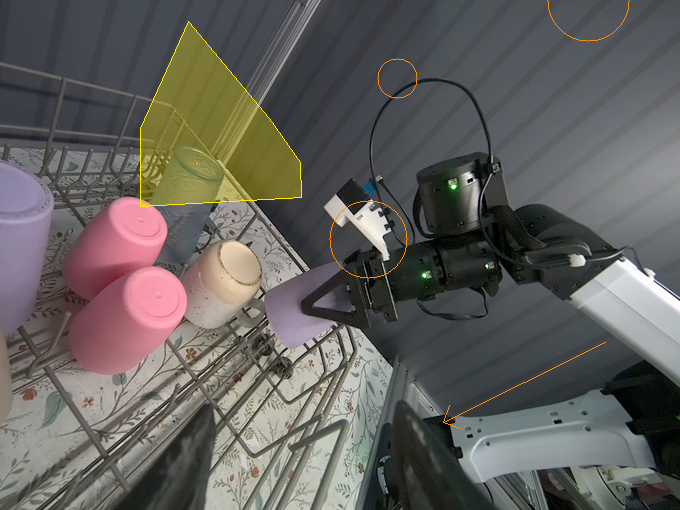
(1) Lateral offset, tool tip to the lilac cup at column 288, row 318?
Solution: Measured left/right from the fingertips, the lilac cup at column 288, row 318 sits 1.4 cm left.
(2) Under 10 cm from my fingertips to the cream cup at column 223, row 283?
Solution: No
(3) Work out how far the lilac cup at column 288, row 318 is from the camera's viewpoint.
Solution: In camera coordinates, the lilac cup at column 288, row 318 has a depth of 33.7 cm.
